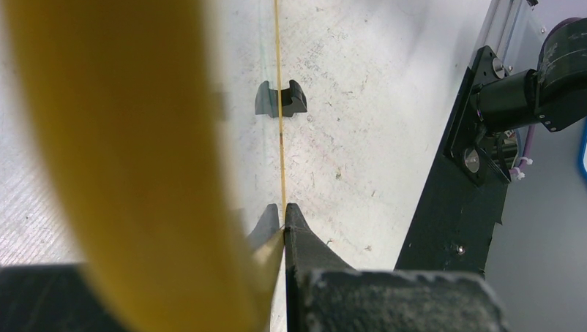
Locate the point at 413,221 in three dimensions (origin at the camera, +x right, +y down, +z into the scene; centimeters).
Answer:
(11.9, 5.6, 31.5)

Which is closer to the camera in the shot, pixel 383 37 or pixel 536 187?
pixel 383 37

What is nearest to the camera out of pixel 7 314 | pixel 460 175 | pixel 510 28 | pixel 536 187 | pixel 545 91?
pixel 7 314

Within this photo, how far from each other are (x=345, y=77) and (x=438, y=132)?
0.455 feet

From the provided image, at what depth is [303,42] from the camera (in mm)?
276

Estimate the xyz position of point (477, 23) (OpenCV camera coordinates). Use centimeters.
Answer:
(25.6, -19.9, 44.5)

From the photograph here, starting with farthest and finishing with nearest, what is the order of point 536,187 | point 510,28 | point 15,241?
point 510,28, point 536,187, point 15,241

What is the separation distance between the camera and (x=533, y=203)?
44.7 cm

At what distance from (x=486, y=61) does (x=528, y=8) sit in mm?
222

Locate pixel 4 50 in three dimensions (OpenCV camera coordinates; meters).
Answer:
(-0.156, -0.063, 0.168)

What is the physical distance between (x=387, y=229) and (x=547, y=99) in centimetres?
20.7

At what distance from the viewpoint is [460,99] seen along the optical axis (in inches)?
15.47

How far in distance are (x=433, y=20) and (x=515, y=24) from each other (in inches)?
8.80

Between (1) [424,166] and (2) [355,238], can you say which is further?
(1) [424,166]

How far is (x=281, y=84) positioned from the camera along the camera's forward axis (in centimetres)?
25.7

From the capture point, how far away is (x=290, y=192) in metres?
0.246

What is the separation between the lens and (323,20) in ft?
0.964

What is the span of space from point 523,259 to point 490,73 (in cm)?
25.0

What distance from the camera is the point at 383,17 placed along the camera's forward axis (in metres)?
0.339

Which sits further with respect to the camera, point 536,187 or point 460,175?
point 536,187

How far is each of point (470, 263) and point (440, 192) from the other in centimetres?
8.7

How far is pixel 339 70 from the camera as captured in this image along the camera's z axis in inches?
11.56

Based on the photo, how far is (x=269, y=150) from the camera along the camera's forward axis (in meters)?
0.239
